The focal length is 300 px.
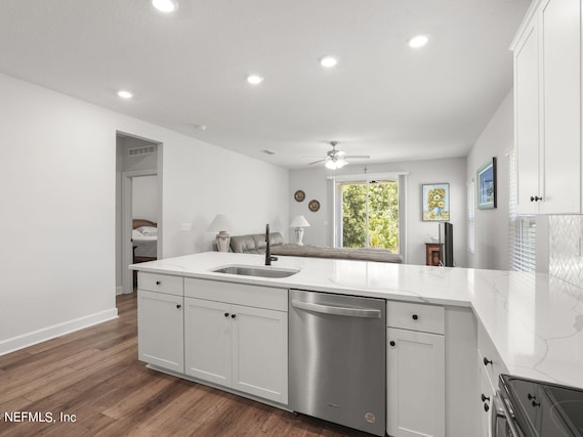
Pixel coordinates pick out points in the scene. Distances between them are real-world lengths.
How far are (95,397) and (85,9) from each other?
261 cm

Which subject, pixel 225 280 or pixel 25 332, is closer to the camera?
pixel 225 280

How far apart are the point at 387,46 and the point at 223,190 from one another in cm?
406

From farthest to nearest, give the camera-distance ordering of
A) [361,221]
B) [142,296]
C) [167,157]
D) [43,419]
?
[361,221] > [167,157] > [142,296] > [43,419]

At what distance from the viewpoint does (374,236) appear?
24.3 ft

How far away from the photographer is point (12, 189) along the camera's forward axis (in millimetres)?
2799

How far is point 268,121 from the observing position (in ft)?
13.3

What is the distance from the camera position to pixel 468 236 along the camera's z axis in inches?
245

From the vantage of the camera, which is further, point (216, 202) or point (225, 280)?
point (216, 202)

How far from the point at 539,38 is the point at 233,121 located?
3.34 m

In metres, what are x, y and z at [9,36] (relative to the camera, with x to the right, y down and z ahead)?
(-2.05, -1.33, 2.15)

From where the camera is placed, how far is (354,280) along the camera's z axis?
6.11 ft

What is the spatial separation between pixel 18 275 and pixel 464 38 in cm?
437

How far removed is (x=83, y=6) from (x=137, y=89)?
1229 millimetres

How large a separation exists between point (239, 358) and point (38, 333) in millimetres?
2424

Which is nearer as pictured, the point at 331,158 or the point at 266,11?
the point at 266,11

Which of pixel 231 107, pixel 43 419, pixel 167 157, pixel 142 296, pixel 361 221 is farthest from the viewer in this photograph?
pixel 361 221

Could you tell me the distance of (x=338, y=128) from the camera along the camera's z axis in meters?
4.33

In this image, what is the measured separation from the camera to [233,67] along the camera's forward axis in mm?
2569

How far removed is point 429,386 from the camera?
1.53 metres

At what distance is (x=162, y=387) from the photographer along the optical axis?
2.23 meters

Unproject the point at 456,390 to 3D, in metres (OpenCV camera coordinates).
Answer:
(0.83, 0.86, 1.49)

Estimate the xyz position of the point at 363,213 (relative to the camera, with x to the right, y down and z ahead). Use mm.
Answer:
(1826, -131, 7543)
